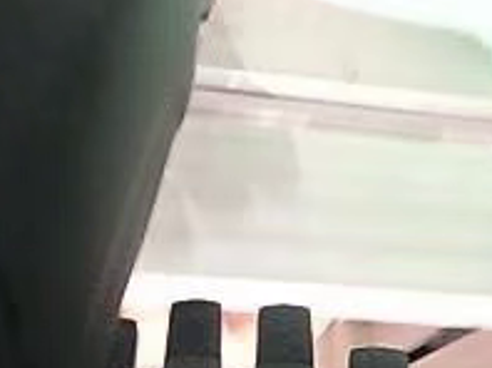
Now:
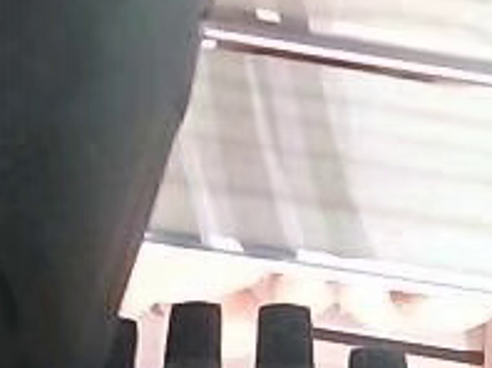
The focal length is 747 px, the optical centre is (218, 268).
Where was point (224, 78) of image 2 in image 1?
hidden
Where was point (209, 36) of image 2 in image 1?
out of view
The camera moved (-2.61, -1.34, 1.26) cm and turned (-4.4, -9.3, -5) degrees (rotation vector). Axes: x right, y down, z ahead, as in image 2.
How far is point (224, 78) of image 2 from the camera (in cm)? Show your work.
In image 1: hidden, so can't triangulate
Depth by eye ≈ 22.5 cm
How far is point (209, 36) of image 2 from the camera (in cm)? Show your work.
In image 1: out of view, so can't triangulate
Depth by eye ≈ 22.9 cm
